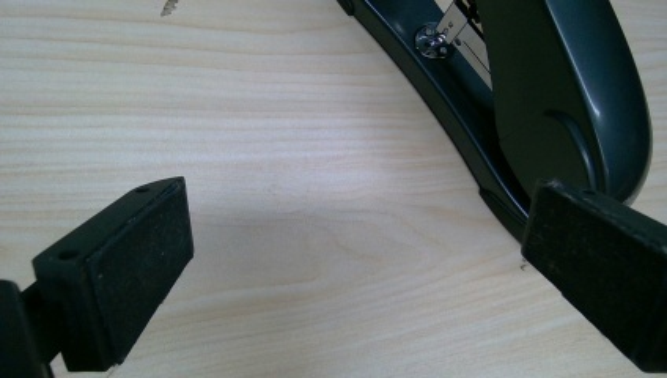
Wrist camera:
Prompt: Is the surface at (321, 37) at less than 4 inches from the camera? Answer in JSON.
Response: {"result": false}

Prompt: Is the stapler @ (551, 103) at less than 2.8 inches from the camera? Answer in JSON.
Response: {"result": false}

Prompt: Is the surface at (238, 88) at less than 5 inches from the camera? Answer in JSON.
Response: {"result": false}

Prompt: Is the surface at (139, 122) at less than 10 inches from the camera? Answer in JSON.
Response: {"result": true}

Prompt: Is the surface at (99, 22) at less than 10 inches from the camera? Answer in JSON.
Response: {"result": true}

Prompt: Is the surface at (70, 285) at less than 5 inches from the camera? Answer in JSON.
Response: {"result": true}

